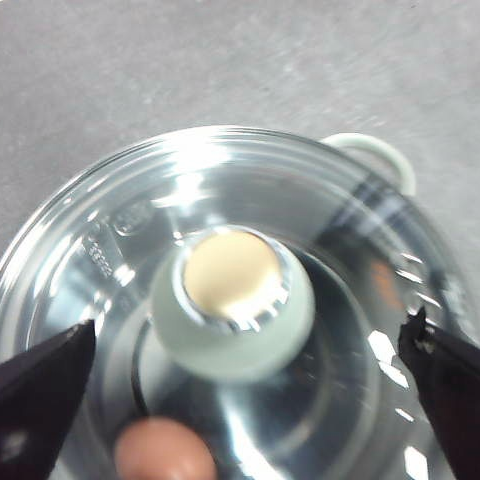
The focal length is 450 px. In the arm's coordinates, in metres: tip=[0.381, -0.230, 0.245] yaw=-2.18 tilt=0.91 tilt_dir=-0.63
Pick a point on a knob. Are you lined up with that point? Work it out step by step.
Knob: at (231, 311)
Going straight down, the gripper lands at: (245, 433)
Offset right in the picture ≈ -0.007 m
Offset up in the picture ≈ 0.023 m
Picture right, in the arm's axes = (cos(yaw), sin(yaw)) = (cos(-2.18), sin(-2.18)) = (-0.572, -0.820)
Picture up, in the arm's axes = (-sin(yaw), cos(yaw)) = (0.820, -0.572)
Move = offset right · picture right + offset up · picture up = -0.007 · (-0.572, -0.820) + 0.023 · (0.820, -0.572) = (0.023, -0.007) m
New position = tip + move = (0.381, -0.230) + (0.023, -0.007) = (0.404, -0.237) m
Length of the move = √(0.023² + (-0.007)²) = 0.024 m
Lined up (within 0.02 m)? 0.024 ≥ 0.02, so no
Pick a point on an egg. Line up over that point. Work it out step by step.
Egg: at (164, 453)
Going straight down, the gripper lands at: (245, 433)
Offset right in the picture ≈ -0.044 m
Offset up in the picture ≈ -0.016 m
Picture right, in the arm's axes = (cos(yaw), sin(yaw)) = (cos(-2.18), sin(-2.18)) = (-0.572, -0.820)
Picture up, in the arm's axes = (-sin(yaw), cos(yaw)) = (0.820, -0.572)
Move = offset right · picture right + offset up · picture up = -0.044 · (-0.572, -0.820) + (-0.016) · (0.820, -0.572) = (0.012, 0.045) m
New position = tip + move = (0.381, -0.230) + (0.012, 0.045) = (0.393, -0.185) m
Length of the move = √(0.012² + 0.045²) = 0.047 m
Lined up before the move (within 0.02 m)? 0.047 ≥ 0.02, so no
